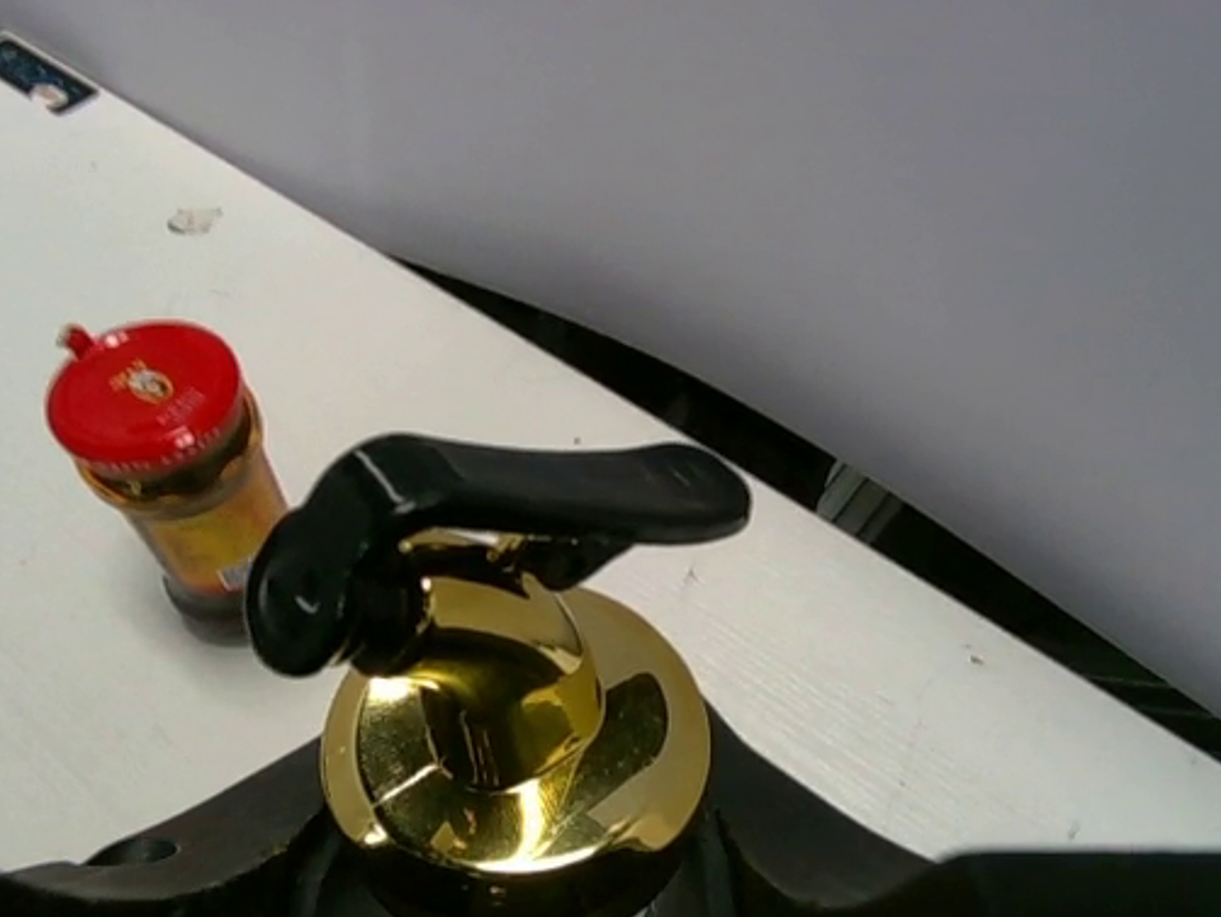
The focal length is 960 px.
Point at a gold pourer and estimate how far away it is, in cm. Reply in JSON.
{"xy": [516, 750], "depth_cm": 9.1}
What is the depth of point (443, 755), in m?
0.093
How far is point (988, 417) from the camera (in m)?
0.415
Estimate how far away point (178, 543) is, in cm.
36.1
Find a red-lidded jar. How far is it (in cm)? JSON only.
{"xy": [154, 414], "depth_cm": 32.0}
